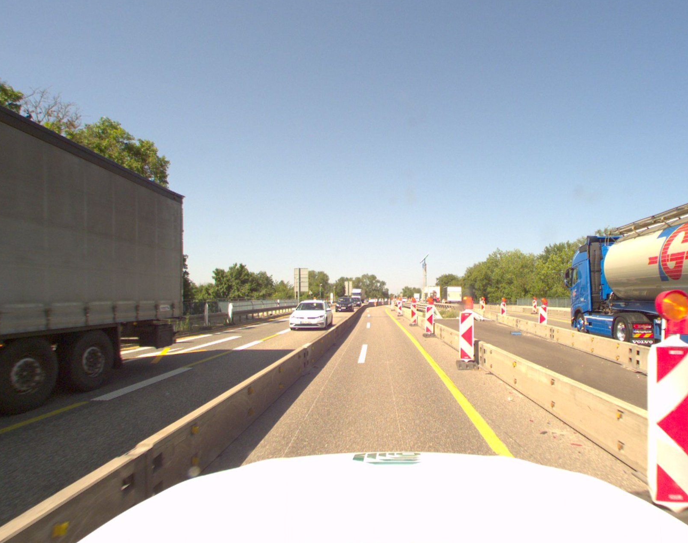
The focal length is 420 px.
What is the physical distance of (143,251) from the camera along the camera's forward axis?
8.89 metres

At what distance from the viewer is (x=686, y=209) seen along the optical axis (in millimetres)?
9788

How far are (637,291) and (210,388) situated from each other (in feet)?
40.4

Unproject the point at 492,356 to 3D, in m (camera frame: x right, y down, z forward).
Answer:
(2.98, 1.68, 7.98)

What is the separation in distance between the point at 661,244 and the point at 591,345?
10.4 feet

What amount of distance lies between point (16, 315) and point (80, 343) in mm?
1301

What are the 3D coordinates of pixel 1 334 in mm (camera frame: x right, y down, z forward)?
(-4303, 808, 5677)

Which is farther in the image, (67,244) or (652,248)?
(652,248)

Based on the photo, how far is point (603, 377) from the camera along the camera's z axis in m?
7.11

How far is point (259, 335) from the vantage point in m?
17.8

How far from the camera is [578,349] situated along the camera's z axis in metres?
11.2

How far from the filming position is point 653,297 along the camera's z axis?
37.8 feet

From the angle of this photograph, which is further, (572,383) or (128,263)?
(128,263)

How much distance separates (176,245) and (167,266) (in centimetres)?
64

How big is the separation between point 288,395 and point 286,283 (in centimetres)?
7225

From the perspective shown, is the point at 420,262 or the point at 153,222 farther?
the point at 420,262

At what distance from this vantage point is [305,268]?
71256mm

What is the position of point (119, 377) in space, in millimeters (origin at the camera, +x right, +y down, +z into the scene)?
(-4139, 1976, 8105)

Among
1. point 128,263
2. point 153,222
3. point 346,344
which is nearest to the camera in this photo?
point 128,263

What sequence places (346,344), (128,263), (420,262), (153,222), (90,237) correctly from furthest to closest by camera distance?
(420,262) > (346,344) > (153,222) > (128,263) > (90,237)

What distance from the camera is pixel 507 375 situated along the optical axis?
695cm

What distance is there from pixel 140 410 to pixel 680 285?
39.2 feet

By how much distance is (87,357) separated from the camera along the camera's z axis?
7.32 m
